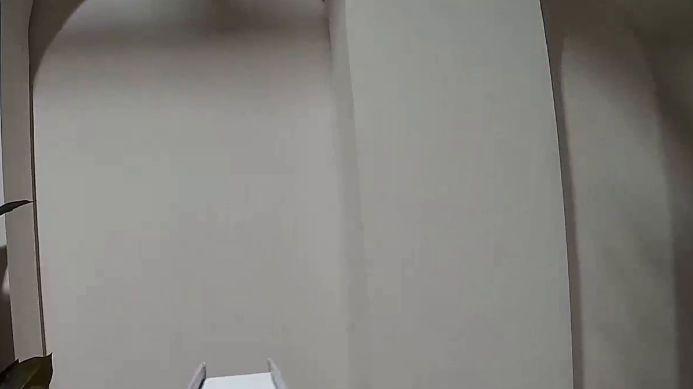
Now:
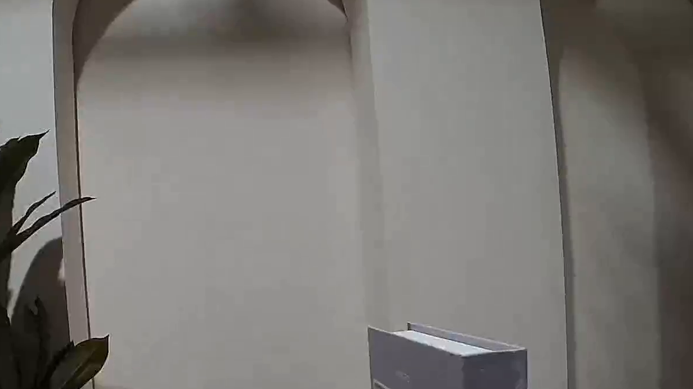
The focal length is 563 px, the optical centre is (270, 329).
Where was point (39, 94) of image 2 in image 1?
out of view
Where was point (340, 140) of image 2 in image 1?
[318, 139]
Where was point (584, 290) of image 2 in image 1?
[592, 302]
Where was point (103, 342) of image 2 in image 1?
[46, 362]
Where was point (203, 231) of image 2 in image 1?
[168, 239]
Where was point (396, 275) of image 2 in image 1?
[377, 287]
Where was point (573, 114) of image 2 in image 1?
[577, 108]
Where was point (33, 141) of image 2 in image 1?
out of view
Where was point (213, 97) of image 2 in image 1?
[179, 93]
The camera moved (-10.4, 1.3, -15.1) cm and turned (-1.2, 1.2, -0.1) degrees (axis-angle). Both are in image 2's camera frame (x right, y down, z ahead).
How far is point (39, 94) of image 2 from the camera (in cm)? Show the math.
Same point in image 1: out of view, so can't triangulate
Depth by eye: about 133.5 cm
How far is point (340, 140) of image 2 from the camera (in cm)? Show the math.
Same point in image 1: (318, 139)
Lens distortion: small
Without the rotation = (318, 139) rotated by (1.2, -1.2, 0.1) degrees = (307, 126)
Parallax in x = 307 - 340 = -33 px
Pixels from centre = 307 - 270 = 37 px
Depth = (focal length * move right - pixels from centre * move ahead) / parallax = (563 * (-10.4) - 37 * (-15.1)) / (-33) = (-5855.2 - (-558.7)) / (-33) = -5296.5 / (-33) = 160.5 cm
